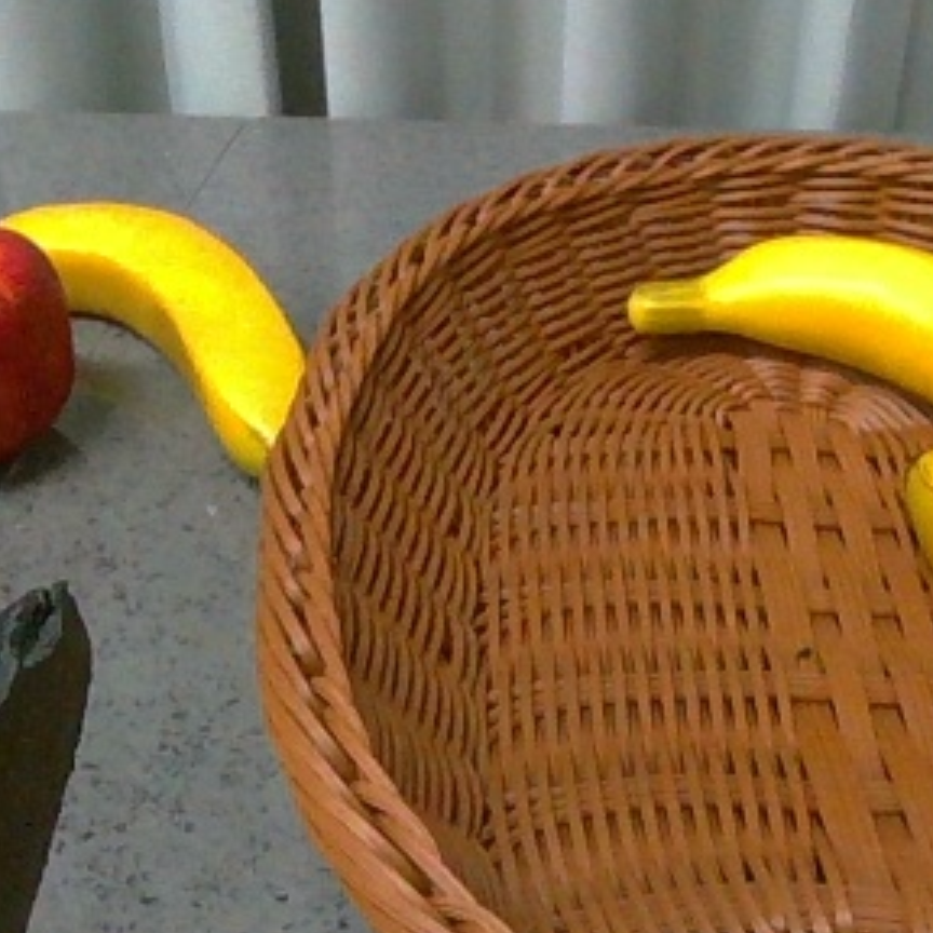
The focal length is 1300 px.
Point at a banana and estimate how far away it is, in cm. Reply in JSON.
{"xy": [144, 267], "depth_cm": 42.1}
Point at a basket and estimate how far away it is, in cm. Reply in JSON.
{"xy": [662, 759], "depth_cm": 27.5}
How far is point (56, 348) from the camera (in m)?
0.38
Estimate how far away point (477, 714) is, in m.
0.28
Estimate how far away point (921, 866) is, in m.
0.25
